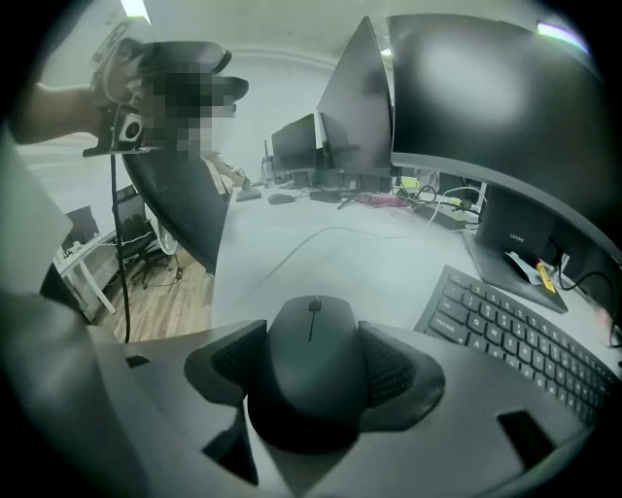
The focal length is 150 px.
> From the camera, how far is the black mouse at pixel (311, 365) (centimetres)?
It's roughly 6.4 cm from the lens.
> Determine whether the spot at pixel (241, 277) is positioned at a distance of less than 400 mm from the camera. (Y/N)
Y
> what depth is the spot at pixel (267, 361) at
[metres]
Roughly 0.068 m from the viewpoint.
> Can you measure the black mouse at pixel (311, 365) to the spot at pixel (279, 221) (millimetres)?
It's about 332 mm.
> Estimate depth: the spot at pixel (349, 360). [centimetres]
It's roughly 7.0 cm from the lens.
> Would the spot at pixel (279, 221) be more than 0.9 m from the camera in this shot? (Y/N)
N
